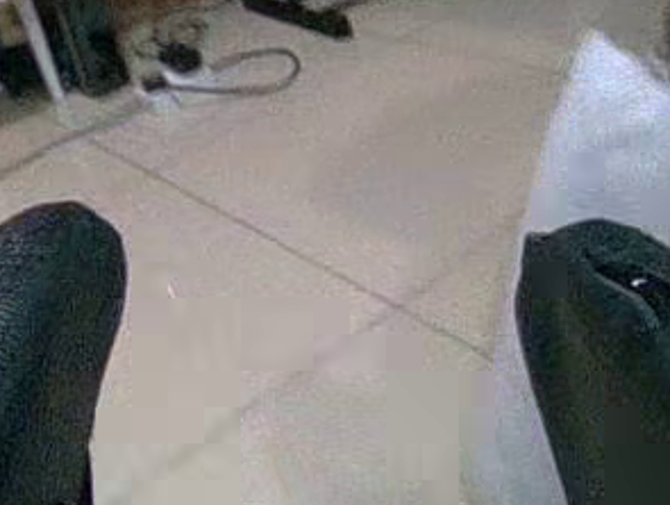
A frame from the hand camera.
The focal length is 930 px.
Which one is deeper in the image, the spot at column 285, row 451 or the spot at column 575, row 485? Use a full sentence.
Ranking the spot at column 575, row 485 and the spot at column 285, row 451 by depth, the farther comes out as the spot at column 285, row 451.
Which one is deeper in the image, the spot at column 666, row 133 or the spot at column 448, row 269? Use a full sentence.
Ranking the spot at column 448, row 269 and the spot at column 666, row 133 by depth, the farther comes out as the spot at column 448, row 269.
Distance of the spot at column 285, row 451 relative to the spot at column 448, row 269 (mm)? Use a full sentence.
The straight-line distance between the spot at column 448, row 269 and the spot at column 285, row 451 is 316 millimetres.
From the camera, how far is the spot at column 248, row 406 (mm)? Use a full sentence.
The distance between the camera and the spot at column 248, row 406 comes out to 986 millimetres.
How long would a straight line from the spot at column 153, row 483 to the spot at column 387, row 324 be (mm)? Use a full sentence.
The 3D distance between the spot at column 153, row 483 and the spot at column 387, row 324 comes to 308 millimetres.
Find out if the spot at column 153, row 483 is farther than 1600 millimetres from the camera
No
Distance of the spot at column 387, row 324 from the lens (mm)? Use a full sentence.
The spot at column 387, row 324 appears at a camera distance of 1054 millimetres.
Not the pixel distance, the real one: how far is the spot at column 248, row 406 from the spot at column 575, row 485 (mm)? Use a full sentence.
The segment joining the spot at column 248, row 406 and the spot at column 575, row 485 has a length of 914 millimetres.
